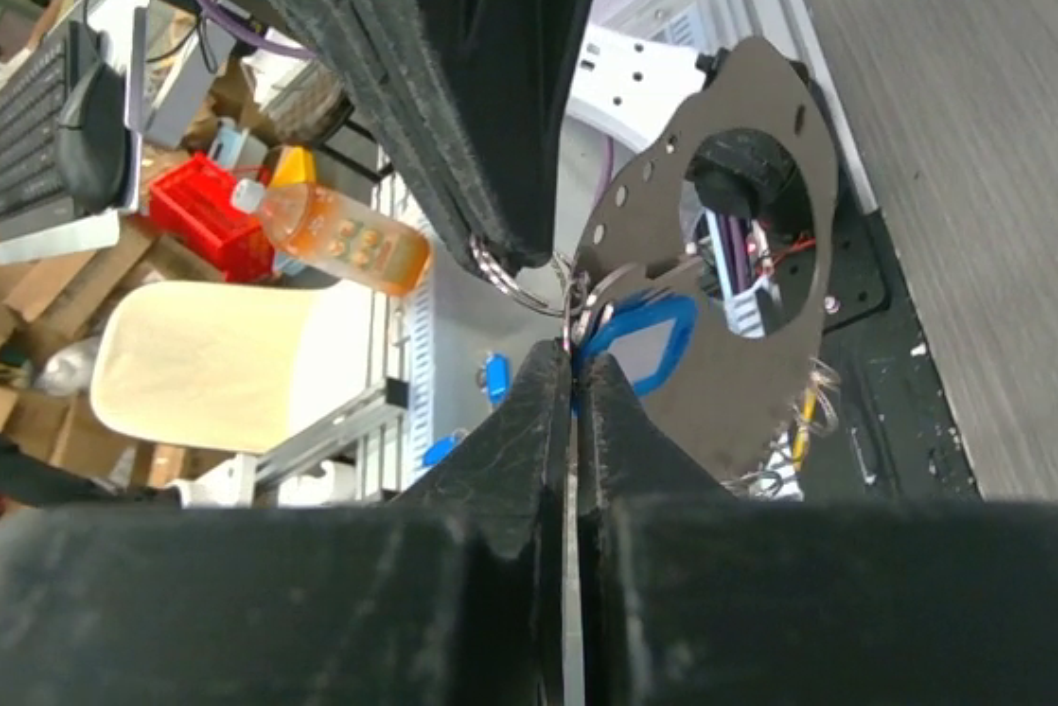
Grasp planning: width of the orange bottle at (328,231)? Approximately 7.4 centimetres.
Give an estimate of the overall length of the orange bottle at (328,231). Approximately 20.1 centimetres.
